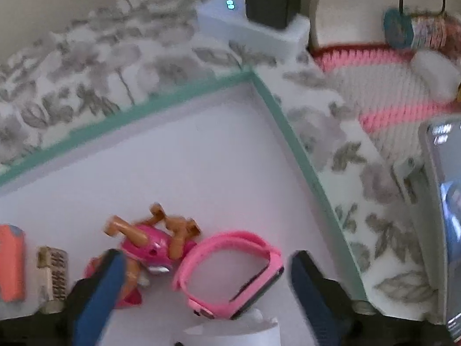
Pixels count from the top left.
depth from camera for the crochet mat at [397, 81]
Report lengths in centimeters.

About 22.8 centimetres.

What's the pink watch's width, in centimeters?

About 6.1 centimetres, judging by the image.

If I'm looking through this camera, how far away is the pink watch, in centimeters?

It's about 17.0 centimetres away.

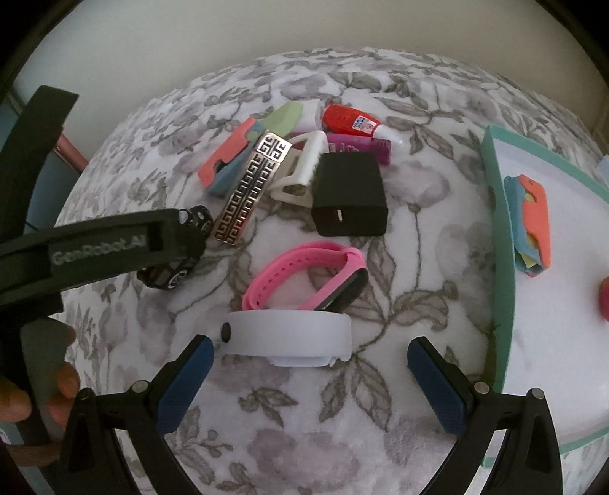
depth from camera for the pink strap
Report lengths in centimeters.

About 14.3 centimetres.

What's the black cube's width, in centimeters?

About 4.0 centimetres, judging by the image.

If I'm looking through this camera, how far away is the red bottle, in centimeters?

It's about 16.3 centimetres away.

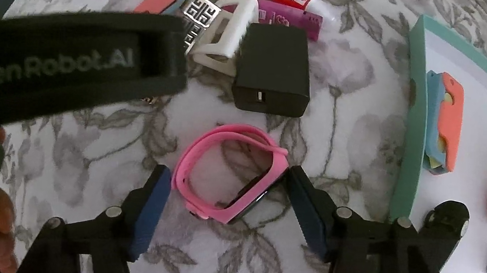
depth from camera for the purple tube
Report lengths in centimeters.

About 14.6 centimetres.

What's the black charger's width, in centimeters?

About 4.1 centimetres, judging by the image.

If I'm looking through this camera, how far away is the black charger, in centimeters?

It's about 11.6 centimetres away.

